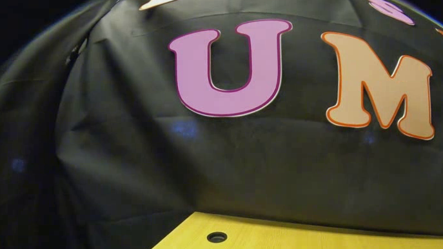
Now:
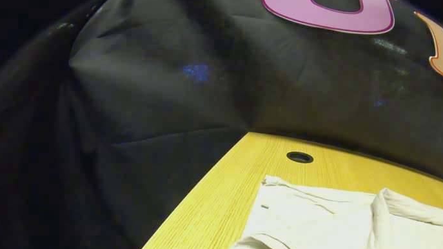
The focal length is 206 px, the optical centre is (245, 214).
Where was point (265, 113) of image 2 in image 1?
[203, 196]
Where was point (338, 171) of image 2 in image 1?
[242, 247]
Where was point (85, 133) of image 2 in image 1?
[78, 211]
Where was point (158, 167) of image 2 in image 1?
[129, 239]
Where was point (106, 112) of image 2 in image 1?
[90, 198]
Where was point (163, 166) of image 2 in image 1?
[132, 238]
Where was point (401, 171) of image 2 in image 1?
[318, 234]
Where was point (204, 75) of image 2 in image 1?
[150, 167]
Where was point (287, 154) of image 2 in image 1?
[208, 235]
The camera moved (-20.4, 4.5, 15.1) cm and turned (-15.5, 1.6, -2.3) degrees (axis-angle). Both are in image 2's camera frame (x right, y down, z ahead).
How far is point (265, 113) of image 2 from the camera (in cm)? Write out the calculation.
In image 1: (203, 196)
Lens distortion: too large to triangulate
Depth ~ 42.7 cm
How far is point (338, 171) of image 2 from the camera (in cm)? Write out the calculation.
In image 1: (242, 247)
Lens distortion: too large to triangulate
Depth ~ 37.4 cm
